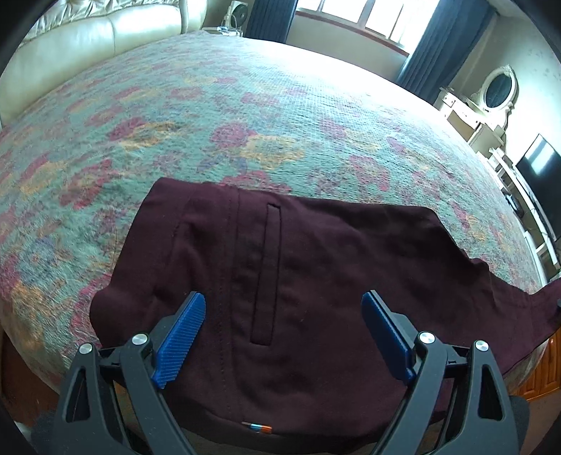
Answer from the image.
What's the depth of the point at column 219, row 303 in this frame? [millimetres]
About 108 millimetres.

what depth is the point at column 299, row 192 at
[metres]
About 0.202 metres.

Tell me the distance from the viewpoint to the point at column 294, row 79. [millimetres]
About 438 millimetres.

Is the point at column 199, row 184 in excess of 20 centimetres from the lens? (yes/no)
No.

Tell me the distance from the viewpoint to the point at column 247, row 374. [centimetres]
About 9.1 centimetres.

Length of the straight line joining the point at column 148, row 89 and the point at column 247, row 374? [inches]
About 18.1 inches.

